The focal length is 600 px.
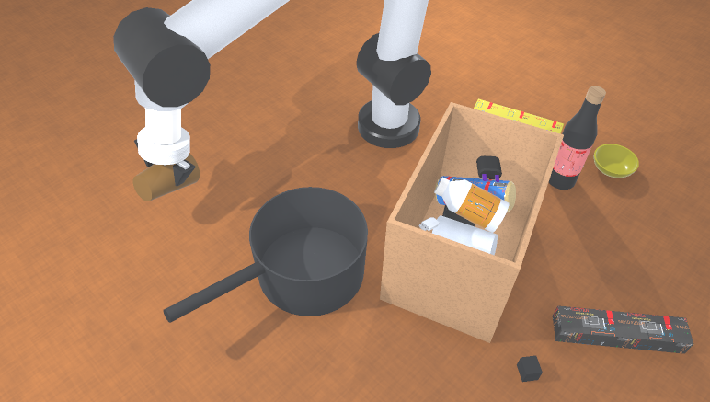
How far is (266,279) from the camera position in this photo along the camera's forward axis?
0.986 metres

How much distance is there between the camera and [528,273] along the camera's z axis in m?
1.094

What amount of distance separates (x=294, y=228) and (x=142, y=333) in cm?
32.9

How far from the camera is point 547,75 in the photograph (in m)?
1.472

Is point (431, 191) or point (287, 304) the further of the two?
point (431, 191)

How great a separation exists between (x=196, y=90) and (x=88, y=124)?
0.559 meters

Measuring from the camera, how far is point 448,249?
871 mm

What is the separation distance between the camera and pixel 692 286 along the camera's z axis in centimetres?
108.2

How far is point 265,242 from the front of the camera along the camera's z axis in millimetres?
1095

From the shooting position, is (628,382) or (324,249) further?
(324,249)

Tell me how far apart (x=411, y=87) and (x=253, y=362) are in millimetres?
609

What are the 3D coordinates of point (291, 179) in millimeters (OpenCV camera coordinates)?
(-133, -44, 1234)

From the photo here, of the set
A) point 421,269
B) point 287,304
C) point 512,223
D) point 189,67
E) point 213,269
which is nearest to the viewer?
point 189,67

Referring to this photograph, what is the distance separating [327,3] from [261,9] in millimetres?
821

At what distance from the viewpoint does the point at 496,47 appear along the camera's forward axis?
5.069 ft

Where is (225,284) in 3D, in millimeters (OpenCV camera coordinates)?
(-200, 130, 919)

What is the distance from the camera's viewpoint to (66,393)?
931mm
